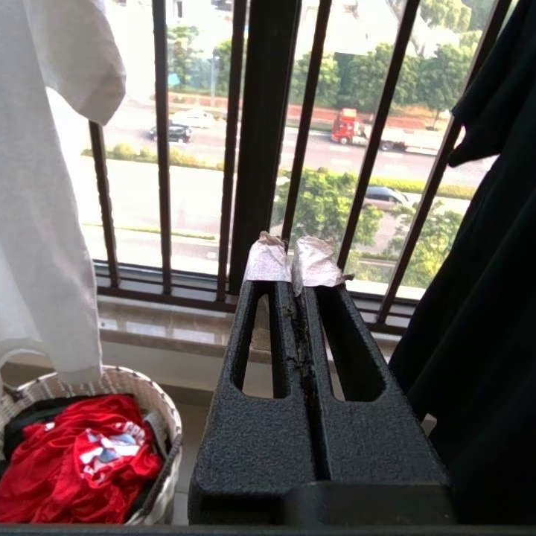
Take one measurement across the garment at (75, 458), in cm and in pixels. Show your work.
Actual size ≈ 26.0 cm
Opposite edges: (11, 458), (161, 458)
Apparent size = 161 − 11 = 150 px
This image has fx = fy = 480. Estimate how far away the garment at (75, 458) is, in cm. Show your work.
Depth = focal length × actual size ÷ apparent size = 480 × 26.0 ÷ 150 = 83.2 cm
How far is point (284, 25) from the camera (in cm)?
71.6
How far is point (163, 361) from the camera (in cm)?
121.6
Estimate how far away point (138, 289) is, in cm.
120.5
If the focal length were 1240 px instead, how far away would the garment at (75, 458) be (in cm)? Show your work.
Depth = focal length × actual size ÷ apparent size = 1240 × 26.0 ÷ 150 = 214.9 cm
